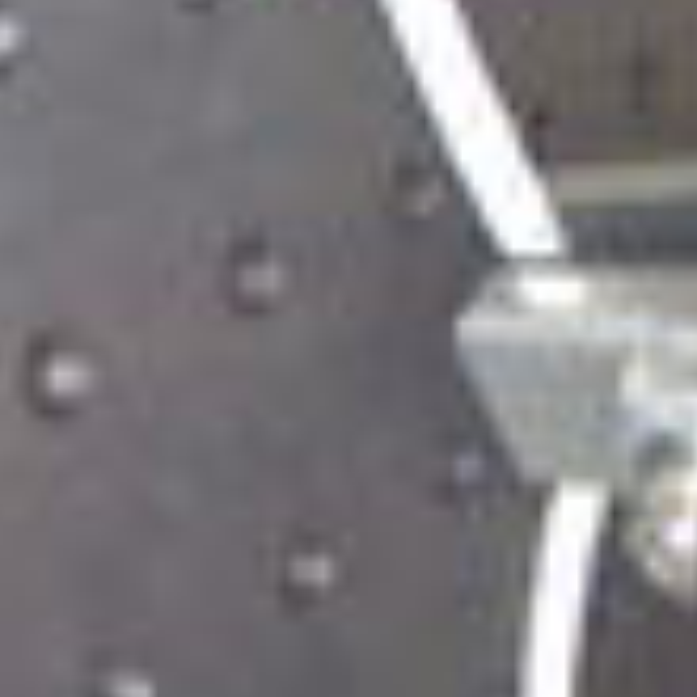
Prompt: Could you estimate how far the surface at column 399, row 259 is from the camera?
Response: About 15.3 cm.

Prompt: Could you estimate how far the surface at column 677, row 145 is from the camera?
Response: About 19.3 cm.

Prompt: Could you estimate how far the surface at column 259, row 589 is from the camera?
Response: About 14.0 cm.

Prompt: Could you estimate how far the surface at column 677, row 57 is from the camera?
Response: About 19.3 cm.

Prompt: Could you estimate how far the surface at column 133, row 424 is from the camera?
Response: About 12.9 cm.

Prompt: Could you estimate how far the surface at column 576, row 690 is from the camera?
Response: About 17.7 cm.

